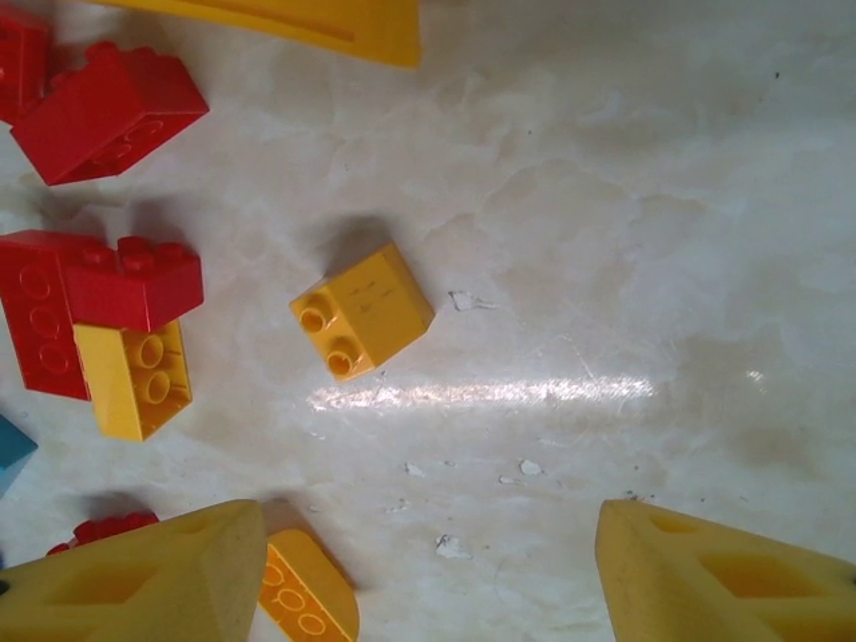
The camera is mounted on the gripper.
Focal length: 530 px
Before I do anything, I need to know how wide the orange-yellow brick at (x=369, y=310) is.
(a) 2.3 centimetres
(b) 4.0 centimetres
(b)

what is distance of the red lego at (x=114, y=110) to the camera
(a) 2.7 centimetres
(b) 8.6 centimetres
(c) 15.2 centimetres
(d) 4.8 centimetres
(c)

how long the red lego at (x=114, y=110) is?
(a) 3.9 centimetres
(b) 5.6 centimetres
(b)

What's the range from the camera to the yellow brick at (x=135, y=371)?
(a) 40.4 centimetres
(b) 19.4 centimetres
(b)

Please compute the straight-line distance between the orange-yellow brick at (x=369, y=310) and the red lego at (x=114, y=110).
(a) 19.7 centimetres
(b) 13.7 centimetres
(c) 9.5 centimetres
(c)

